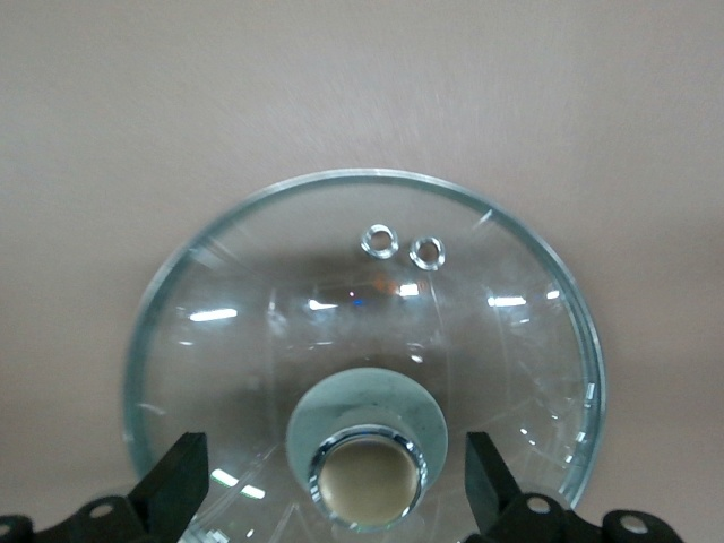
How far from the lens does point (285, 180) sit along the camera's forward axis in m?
0.207

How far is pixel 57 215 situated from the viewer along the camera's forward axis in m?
0.207

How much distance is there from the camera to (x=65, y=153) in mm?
202

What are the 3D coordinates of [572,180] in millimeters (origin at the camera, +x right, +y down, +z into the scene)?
(100, -46, 209)

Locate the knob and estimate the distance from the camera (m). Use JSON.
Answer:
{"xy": [364, 484], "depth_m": 0.166}

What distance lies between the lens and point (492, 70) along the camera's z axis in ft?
0.657

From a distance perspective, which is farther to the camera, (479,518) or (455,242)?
(455,242)

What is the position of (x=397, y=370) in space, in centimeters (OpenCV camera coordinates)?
(1.6, 4.8, 22.4)

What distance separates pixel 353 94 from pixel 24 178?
15.9 cm

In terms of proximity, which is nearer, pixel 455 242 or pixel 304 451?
pixel 304 451

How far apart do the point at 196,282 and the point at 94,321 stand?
0.056 m

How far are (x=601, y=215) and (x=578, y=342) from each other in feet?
0.211

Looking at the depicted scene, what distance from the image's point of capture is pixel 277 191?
207mm

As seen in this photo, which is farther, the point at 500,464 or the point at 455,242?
the point at 455,242

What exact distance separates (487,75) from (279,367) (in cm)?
17.2

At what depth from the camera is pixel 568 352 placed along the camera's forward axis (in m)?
0.224

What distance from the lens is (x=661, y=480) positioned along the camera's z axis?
0.237 meters

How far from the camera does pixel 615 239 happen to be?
0.215m
